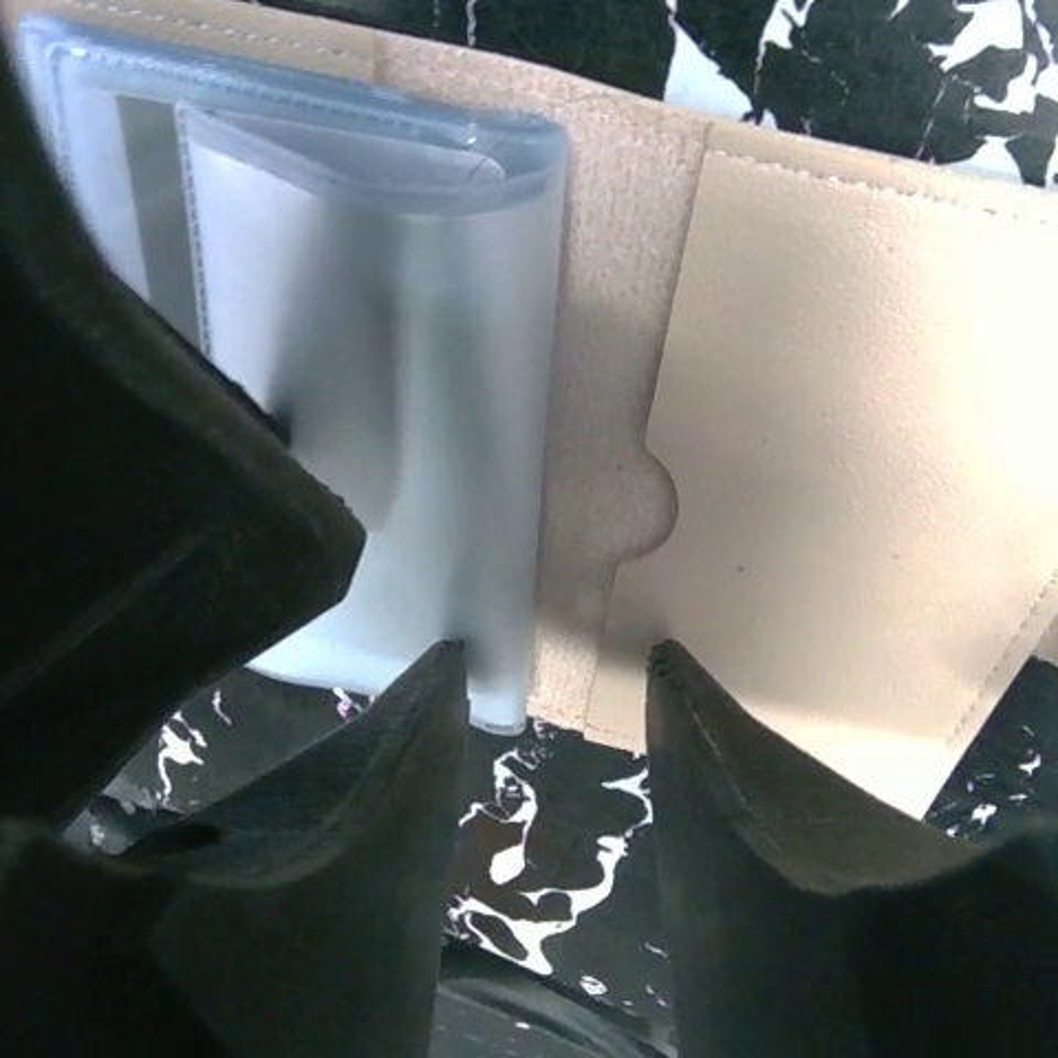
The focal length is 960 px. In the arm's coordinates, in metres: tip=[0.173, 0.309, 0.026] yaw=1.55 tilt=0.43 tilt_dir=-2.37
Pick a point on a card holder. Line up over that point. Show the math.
Card holder: pixel (327, 214)
Spot straight below the gripper: (567, 632)
Offset right in the picture ≈ -0.028 m
Offset up in the picture ≈ 0.066 m
Picture right, in the arm's axes = (cos(yaw), sin(yaw)) = (cos(1.55), sin(1.55)) = (0.021, 1.000)
Picture up, in the arm's axes = (-sin(yaw), cos(yaw)) = (-1.000, 0.021)
Move = offset right × picture right + offset up × picture up = -0.028 × (0.021, 1.000) + 0.066 × (-1.000, 0.021) = (-0.067, -0.027) m
Goal = tip + move = (0.173, 0.309) + (-0.067, -0.027) = (0.106, 0.282) m
Length of the move = √((-0.067)² + (-0.027)²) = 0.072 m
Already lined up (within 0.02 m)? 0.072 ≥ 0.02, so no
